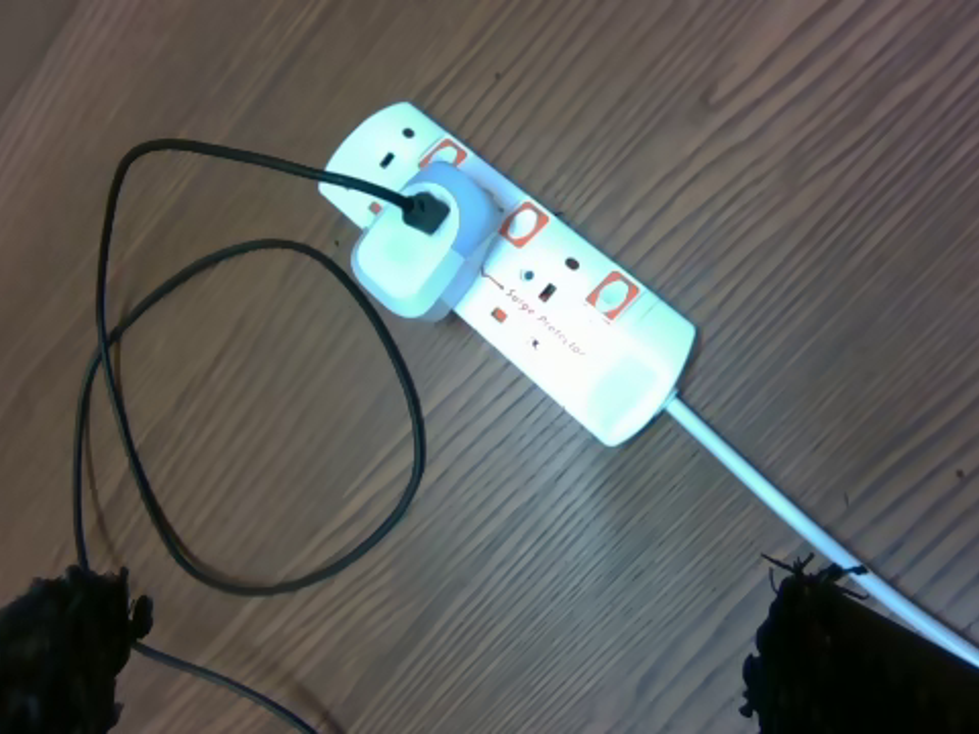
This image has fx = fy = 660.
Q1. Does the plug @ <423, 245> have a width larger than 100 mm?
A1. no

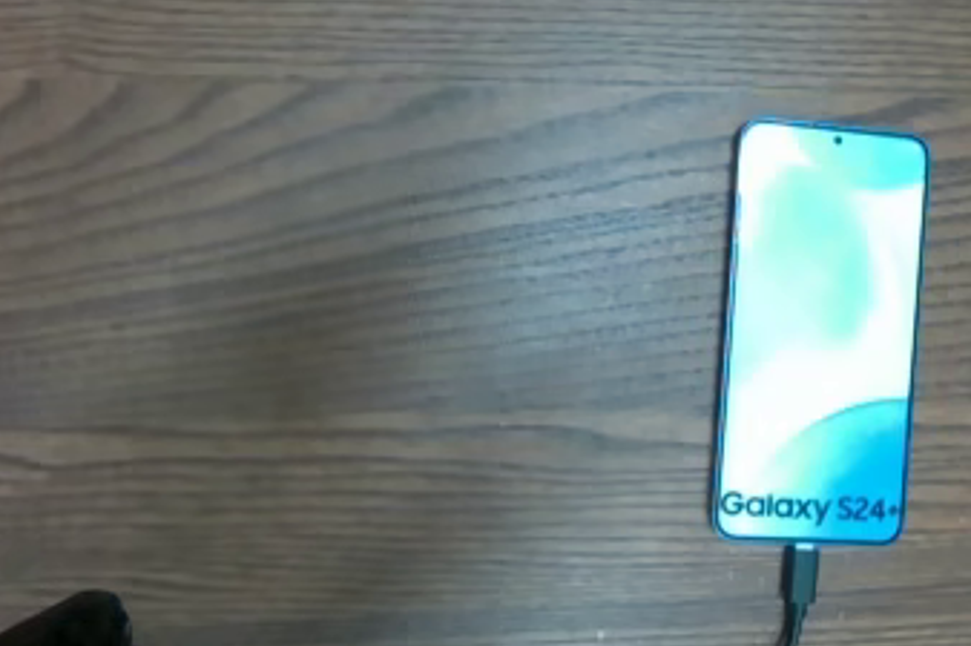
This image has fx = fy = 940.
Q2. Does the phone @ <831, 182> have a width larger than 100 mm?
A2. no

